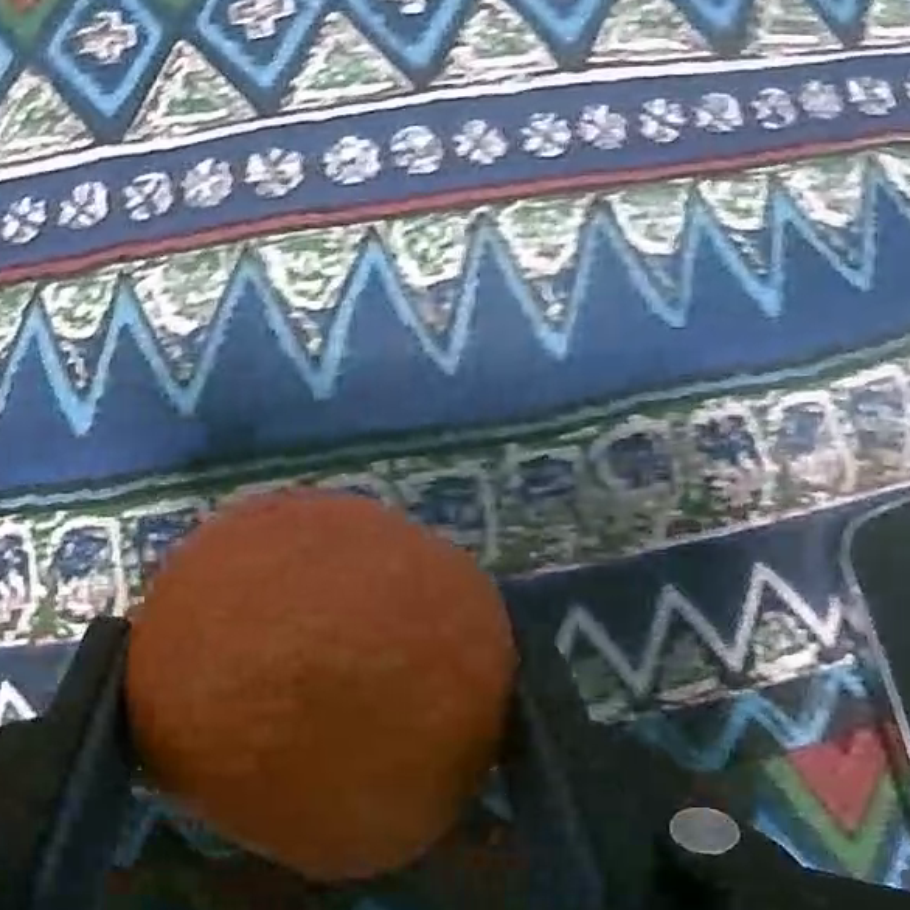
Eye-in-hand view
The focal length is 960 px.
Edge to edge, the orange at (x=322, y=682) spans four centimetres.
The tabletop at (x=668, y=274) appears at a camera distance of nineteen centimetres.
